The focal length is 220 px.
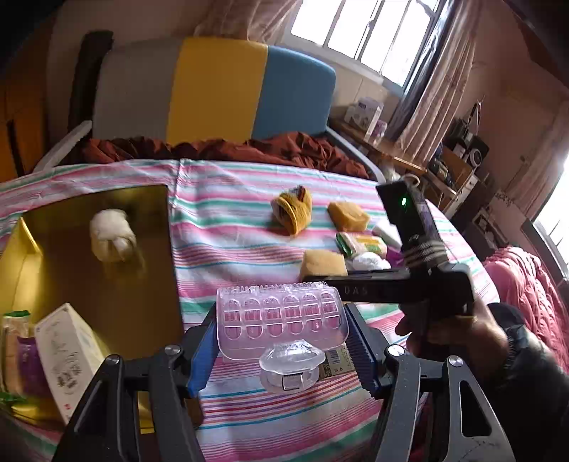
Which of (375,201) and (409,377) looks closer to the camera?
(409,377)

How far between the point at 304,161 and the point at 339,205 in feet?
1.048

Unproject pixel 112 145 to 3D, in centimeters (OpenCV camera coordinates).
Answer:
(-44.3, -26.8, 39.1)

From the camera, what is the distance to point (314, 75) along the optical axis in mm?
799

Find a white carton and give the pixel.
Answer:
[67, 351]

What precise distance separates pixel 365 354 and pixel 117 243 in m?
0.254

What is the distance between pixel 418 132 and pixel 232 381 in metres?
1.931

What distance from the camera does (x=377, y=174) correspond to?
0.769m

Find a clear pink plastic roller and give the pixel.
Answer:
(280, 316)

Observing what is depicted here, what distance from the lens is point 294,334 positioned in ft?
0.312

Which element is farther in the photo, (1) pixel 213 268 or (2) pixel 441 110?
(2) pixel 441 110

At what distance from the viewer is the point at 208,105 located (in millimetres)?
733

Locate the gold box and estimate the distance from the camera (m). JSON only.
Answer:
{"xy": [106, 305], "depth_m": 0.178}

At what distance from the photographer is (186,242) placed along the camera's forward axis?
10.34 inches

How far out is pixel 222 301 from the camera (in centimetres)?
9.9

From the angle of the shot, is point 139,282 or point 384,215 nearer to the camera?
point 139,282

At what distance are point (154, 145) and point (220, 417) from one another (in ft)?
1.845

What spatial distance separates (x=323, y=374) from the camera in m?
0.200

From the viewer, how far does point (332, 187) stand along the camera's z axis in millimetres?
508

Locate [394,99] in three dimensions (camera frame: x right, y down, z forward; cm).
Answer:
(88.1, -118.4, 126.5)
